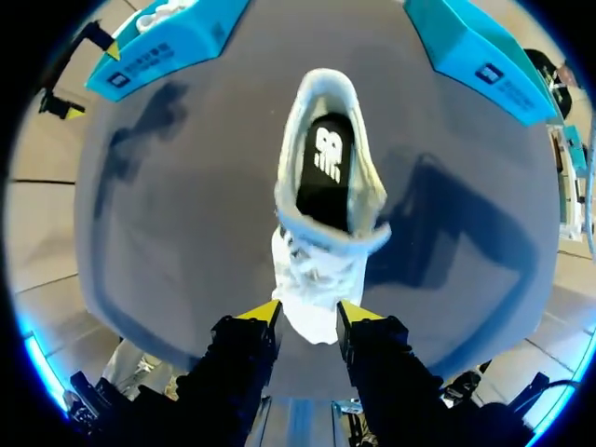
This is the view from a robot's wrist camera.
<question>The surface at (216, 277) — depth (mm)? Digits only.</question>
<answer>257</answer>
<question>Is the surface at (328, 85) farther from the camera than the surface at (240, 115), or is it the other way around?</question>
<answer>surface at (240, 115)</answer>
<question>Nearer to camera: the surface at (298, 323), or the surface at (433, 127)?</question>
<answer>surface at (298, 323)</answer>
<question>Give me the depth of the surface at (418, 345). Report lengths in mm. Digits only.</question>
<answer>259</answer>
